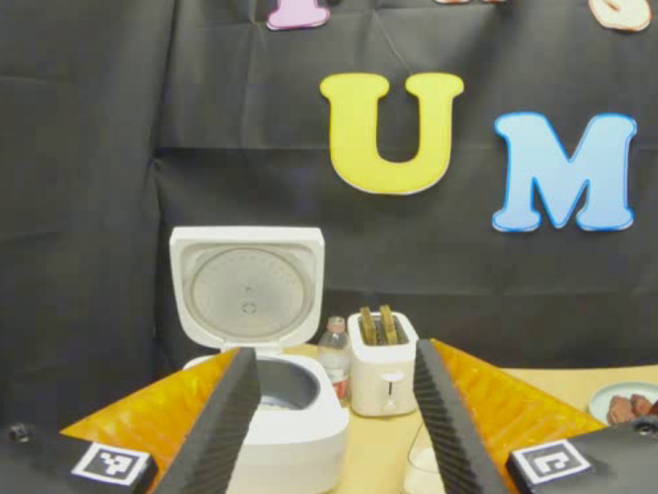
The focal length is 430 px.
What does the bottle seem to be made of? It seems to be made of clear plastic.
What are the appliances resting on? A pale wooden table
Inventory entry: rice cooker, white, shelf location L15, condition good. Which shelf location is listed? L15
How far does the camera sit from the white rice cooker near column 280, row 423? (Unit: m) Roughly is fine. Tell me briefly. Close to 0.53 metres.
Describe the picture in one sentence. A gripper with orange-sided fingers faces an open white rice cooker, a bottle and a white toaster holding bread, with colourful letters on a dark backdrop behind.
